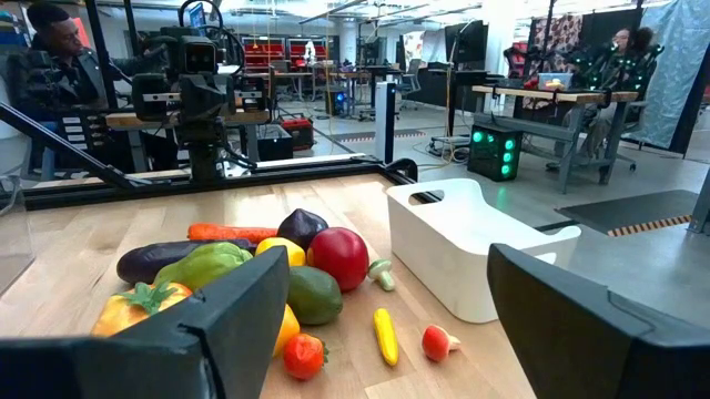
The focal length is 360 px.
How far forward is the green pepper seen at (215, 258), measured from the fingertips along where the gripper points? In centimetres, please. About 19.4 cm.
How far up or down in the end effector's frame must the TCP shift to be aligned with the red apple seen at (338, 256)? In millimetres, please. In the gripper frame, the vertical correction needed to align with the red apple seen at (338, 256) is 131 mm down.
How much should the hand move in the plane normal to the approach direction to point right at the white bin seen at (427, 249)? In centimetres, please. The gripper should go 6.6 cm right and 12.7 cm down.
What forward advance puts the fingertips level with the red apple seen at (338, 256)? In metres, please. I'd say 0.236 m.
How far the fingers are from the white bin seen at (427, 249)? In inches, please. Looks like 11.1 in.
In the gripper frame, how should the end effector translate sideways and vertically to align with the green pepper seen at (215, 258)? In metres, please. Go 0.137 m left and 0.110 m down.
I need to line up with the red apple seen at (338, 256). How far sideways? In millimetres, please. Just about 27 mm left.
